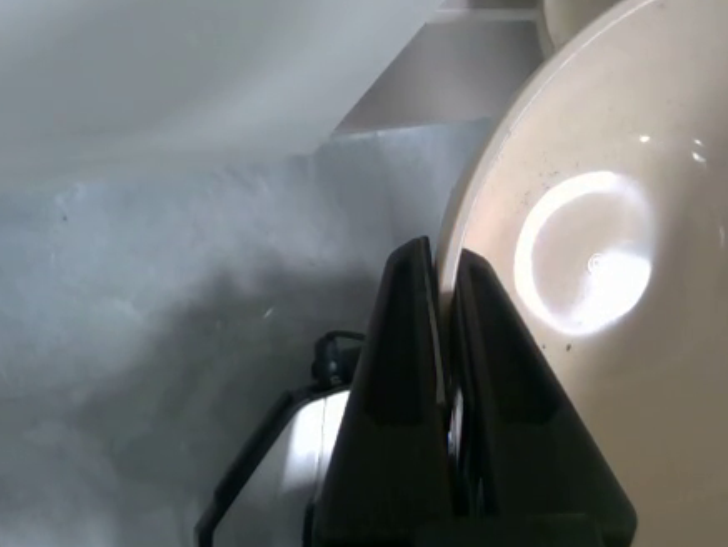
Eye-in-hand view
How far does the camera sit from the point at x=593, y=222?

176 mm.

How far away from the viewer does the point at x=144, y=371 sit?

682 mm.

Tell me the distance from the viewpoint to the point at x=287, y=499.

497 mm.

